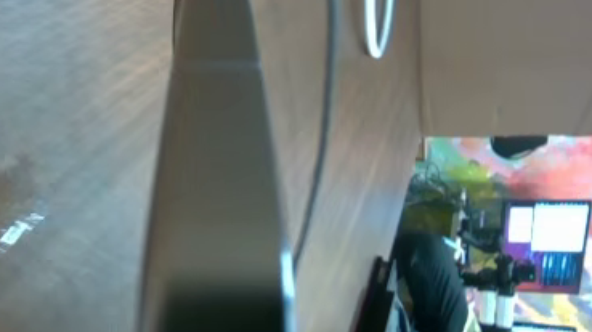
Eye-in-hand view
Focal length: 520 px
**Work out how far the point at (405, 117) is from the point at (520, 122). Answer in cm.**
Close to 25.4 cm.

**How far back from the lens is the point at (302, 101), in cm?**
32.8 cm or so.

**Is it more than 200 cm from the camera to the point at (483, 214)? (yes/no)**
Yes

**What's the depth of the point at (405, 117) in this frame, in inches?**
Depth: 28.6 in.

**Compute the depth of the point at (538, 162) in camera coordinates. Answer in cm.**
243.9 cm from the camera.

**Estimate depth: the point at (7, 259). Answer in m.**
Roughly 0.121 m from the viewpoint.

